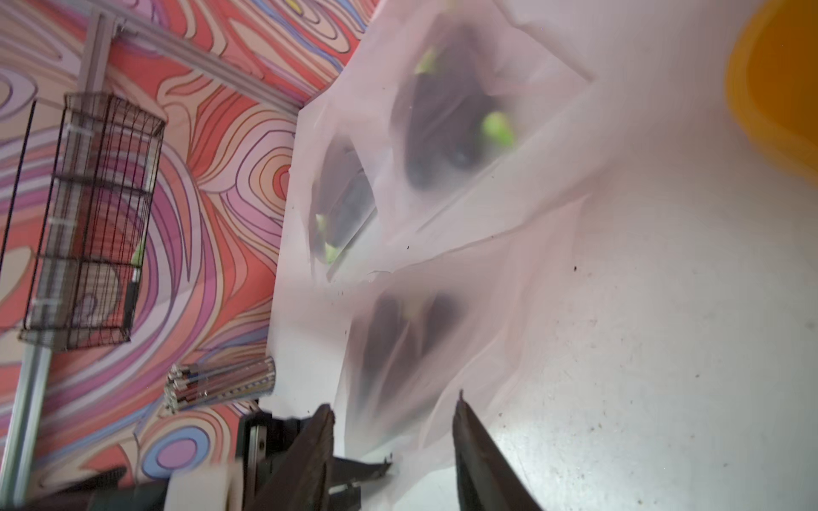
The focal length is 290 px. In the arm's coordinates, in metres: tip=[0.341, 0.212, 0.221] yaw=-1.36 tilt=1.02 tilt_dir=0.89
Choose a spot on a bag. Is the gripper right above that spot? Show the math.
Bag: pixel (450, 84)
Spot straight below the gripper: (575, 371)
Error right in the image ≈ -0.065 m
Error up in the image ≈ 0.270 m
Image right, in the arm's axes = (cos(yaw), sin(yaw)) = (cos(-1.36), sin(-1.36)) = (0.209, -0.978)
Image up, in the arm's axes = (-sin(yaw), cos(yaw)) = (0.978, 0.209)
Move = error right * image right + error up * image up = -0.065 * (0.209, -0.978) + 0.270 * (0.978, 0.209) = (0.250, 0.120) m
Target = tip + move = (0.341, 0.212) + (0.250, 0.120) = (0.591, 0.332) m
Distance to move = sqrt(0.250^2 + 0.120^2) = 0.277 m
Lined up (within 0.02 m)? 0.277 >= 0.02, so no
